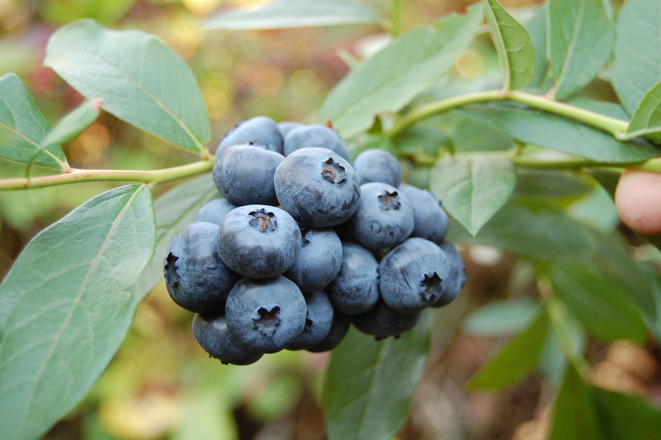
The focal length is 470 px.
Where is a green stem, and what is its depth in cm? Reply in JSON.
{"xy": [519, 98], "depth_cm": 10.8}
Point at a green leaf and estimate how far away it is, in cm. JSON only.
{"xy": [132, 80], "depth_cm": 10.3}
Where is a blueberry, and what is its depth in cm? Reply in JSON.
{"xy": [317, 187], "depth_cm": 8.0}
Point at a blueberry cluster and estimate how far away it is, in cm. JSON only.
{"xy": [306, 246], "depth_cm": 8.1}
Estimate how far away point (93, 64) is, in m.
0.103
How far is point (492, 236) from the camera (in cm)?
14.1
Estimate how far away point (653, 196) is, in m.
0.097
